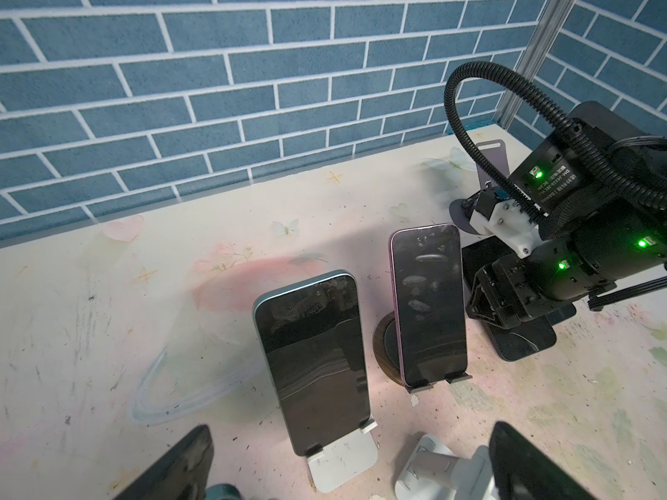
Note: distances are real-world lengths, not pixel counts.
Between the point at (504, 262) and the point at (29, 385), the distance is 19 inches.
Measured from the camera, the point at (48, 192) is 16 inches away.
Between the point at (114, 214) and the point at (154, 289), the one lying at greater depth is the point at (114, 214).
